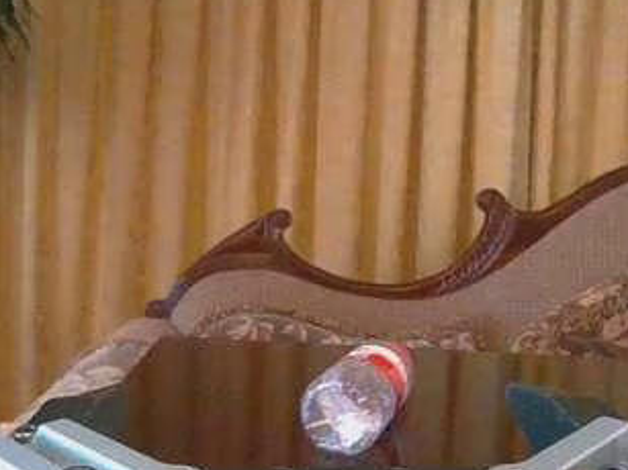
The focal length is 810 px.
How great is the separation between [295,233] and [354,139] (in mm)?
365

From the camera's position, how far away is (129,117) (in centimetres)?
263.5

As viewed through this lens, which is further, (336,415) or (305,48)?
(305,48)

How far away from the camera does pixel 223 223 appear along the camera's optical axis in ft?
8.66

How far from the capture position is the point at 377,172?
265.6 centimetres

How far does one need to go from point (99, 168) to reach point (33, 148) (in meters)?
0.22

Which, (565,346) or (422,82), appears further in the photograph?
(422,82)

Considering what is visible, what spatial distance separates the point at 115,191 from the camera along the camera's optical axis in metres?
2.67

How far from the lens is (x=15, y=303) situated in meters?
2.65

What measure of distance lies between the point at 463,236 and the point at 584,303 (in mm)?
729

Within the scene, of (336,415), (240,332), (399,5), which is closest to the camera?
(336,415)

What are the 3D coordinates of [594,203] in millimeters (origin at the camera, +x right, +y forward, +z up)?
(732, 2140, 84)

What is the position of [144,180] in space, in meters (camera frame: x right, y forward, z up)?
(-0.567, 2.662, 0.181)

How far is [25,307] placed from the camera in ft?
8.67

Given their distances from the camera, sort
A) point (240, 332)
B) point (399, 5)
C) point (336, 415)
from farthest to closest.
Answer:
point (399, 5), point (240, 332), point (336, 415)

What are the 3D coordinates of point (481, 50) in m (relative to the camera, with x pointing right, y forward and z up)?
(0.536, 2.594, 0.595)

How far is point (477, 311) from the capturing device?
6.874ft

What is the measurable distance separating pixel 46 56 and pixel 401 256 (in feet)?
4.42

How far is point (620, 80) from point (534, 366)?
2.03m

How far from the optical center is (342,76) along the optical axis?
103.05 inches

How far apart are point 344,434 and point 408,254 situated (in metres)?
2.10

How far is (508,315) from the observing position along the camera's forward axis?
6.811 ft

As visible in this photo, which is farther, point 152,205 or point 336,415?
point 152,205
